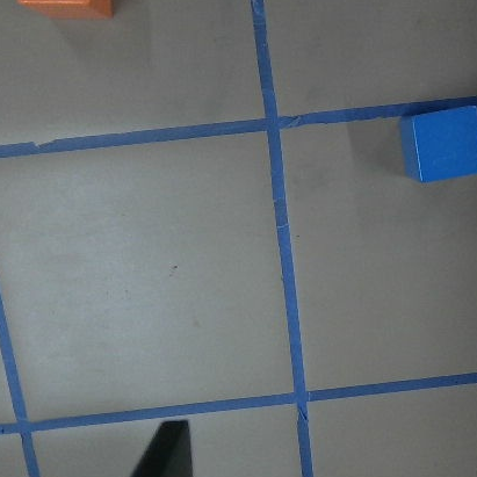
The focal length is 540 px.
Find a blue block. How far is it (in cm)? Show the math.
Location: (441, 142)
Endpoints: (437, 111), (448, 178)
Span in pixels = √((448 − 437)² + (178 − 111)²) = 68 px
Actual span ≈ 4.9 cm
Distance = focal length × actual span / span in pixels = 540 × 4.9 / 68 = 38.9 cm
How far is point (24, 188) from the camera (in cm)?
43.6
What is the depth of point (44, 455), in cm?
48.1
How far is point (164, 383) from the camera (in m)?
0.474
